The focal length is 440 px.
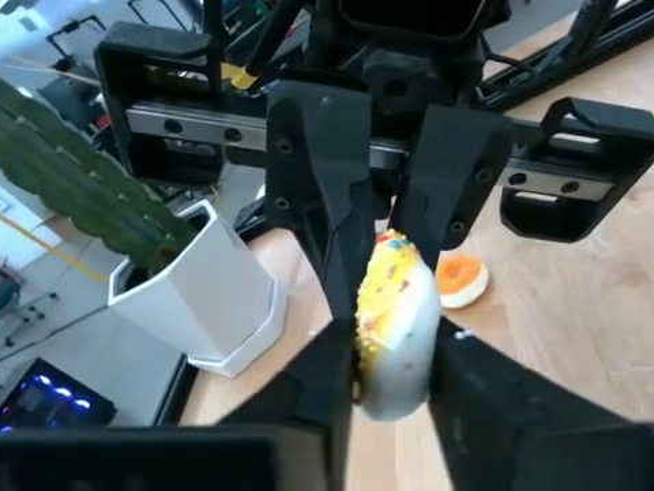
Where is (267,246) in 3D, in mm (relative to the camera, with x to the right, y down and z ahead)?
(-84, 1, 637)

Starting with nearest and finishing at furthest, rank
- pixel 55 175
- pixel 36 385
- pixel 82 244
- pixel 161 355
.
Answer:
1. pixel 55 175
2. pixel 36 385
3. pixel 161 355
4. pixel 82 244

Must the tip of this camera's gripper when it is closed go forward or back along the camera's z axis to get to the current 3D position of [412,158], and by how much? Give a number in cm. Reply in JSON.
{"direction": "forward", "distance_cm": 2.8}

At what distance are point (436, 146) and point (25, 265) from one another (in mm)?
6348

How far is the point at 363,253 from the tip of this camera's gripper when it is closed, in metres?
0.02

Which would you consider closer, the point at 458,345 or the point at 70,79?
the point at 458,345

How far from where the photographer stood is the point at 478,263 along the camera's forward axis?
13.81 inches

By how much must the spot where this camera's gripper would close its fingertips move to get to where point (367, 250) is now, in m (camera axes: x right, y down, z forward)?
(-0.003, -0.019, 0.013)

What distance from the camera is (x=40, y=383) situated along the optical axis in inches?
83.21

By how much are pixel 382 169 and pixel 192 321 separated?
0.31 m

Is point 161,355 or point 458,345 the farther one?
point 161,355

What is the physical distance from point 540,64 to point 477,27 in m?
0.43

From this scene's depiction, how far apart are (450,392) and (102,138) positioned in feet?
13.92

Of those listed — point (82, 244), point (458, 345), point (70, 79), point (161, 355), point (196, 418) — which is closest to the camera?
point (458, 345)

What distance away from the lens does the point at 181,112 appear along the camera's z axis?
15.2cm

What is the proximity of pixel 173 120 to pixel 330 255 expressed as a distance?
3.00 inches

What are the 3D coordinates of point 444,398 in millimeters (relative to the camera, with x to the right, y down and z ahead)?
(23, 30, 85)

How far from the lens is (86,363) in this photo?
115.88 inches

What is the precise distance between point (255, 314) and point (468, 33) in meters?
0.36

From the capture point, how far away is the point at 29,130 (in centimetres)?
35.6

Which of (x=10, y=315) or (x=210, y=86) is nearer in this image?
(x=210, y=86)

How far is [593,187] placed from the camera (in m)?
0.16

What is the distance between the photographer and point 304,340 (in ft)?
1.44

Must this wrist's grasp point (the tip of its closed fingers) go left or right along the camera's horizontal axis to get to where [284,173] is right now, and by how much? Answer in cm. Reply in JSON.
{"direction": "left", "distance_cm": 2.8}

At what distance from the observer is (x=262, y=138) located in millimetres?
156

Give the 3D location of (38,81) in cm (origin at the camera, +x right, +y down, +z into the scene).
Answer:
(-295.1, -168.2, 460.6)

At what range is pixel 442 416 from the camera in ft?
0.29
